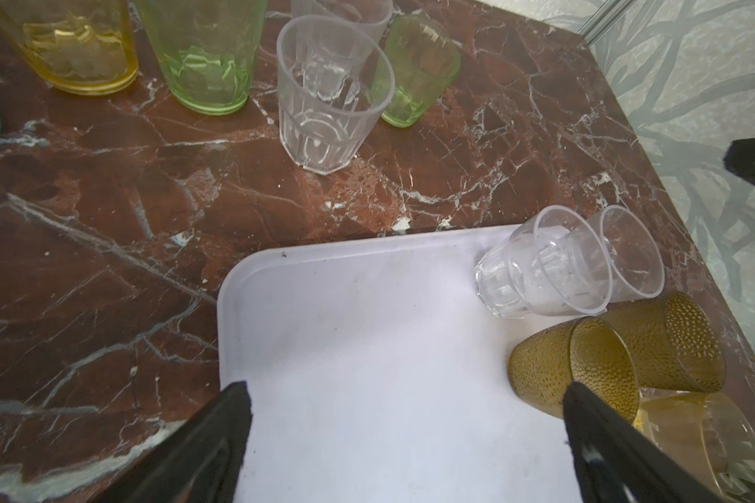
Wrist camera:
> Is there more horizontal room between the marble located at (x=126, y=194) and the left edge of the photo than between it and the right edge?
no
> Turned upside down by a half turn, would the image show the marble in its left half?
no
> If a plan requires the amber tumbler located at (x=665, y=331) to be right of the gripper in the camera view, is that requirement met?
yes
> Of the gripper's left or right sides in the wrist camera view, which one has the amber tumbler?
right
